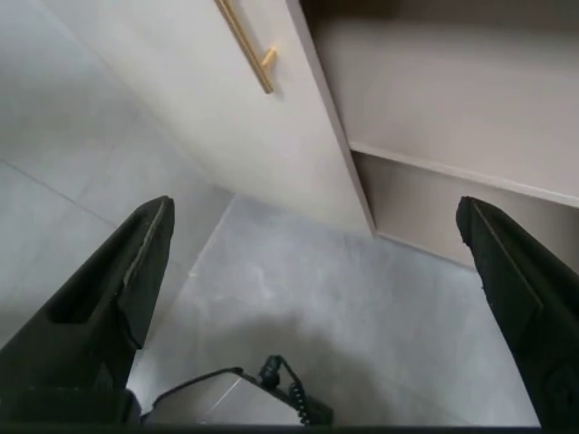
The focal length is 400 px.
**Question:** Could you tell me how far apart point (379, 304) and point (238, 336) really are?
A) 173 millimetres
B) 93 millimetres
C) 591 millimetres
D) 319 millimetres
**Answer:** D)

**Question:** Could you tell me how far apart point (487, 21) and point (170, 363) really are?
A) 901 millimetres
B) 594 millimetres
**Answer:** A)

**Question:** Could you tell me how far apart point (450, 107) and point (457, 362) really are?
A) 471 millimetres
B) 223 millimetres
C) 993 millimetres
**Answer:** A)

**Question:** Nearer to camera: point (238, 336), or point (487, 21)?
A) point (487, 21)
B) point (238, 336)
**Answer:** A)

**Question:** Pick the farther one: point (170, 363) or point (457, 362).
A) point (170, 363)
B) point (457, 362)
**Answer:** A)

**Question:** Which is more close to camera, point (450, 107) or point (379, 304)?
A) point (450, 107)
B) point (379, 304)
**Answer:** A)

